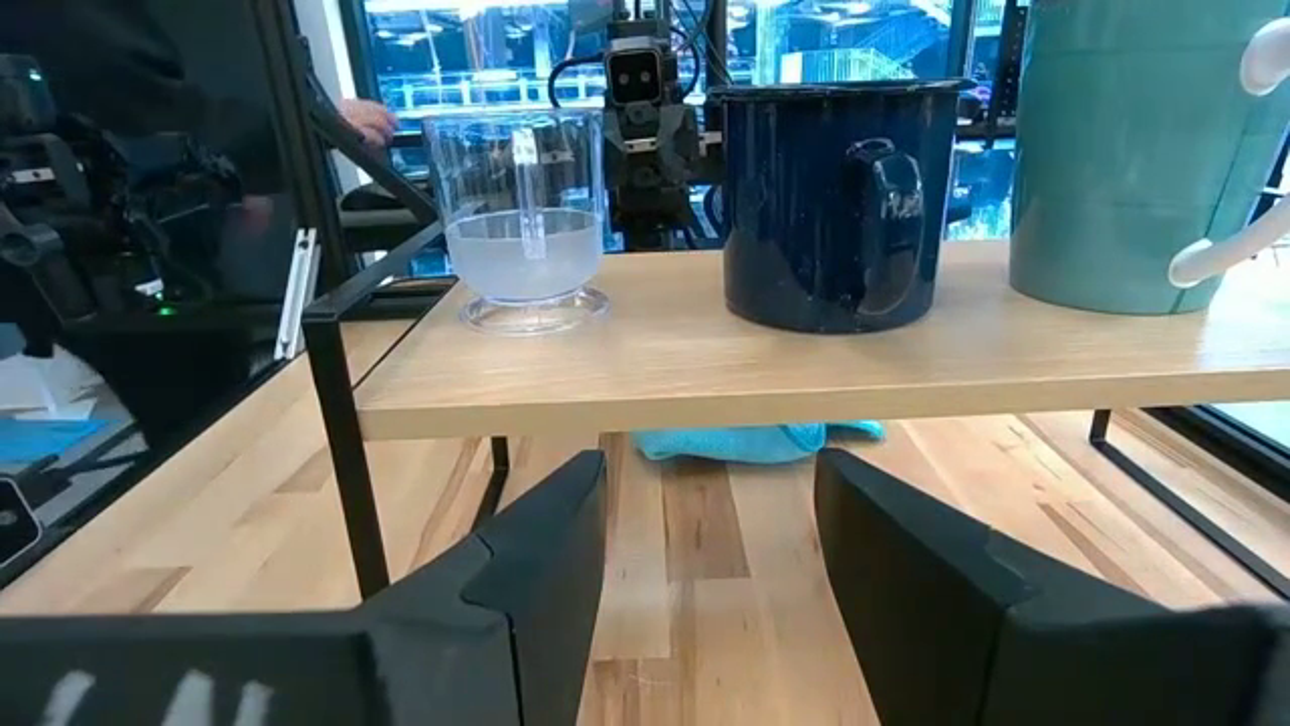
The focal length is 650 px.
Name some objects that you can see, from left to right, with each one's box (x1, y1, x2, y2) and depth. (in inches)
turquoise cloth: [0, 417, 109, 464], 92.4 in
turquoise cloth: [633, 421, 883, 464], 17.3 in
dark blue mug: [712, 81, 972, 333], 8.9 in

